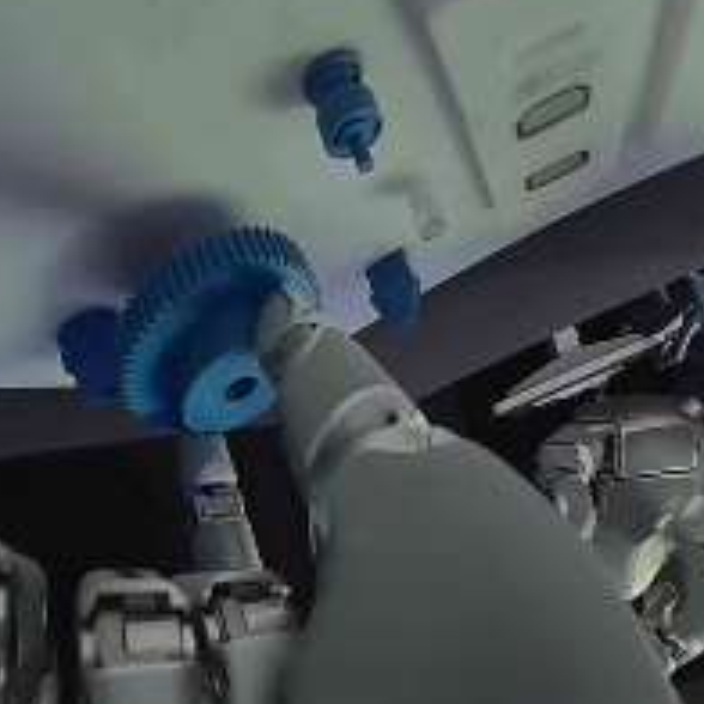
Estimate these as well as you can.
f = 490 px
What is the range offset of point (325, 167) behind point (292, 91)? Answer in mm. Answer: 30
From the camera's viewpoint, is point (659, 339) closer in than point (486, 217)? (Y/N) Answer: N.
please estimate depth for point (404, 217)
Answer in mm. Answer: 182
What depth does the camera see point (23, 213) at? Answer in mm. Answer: 96
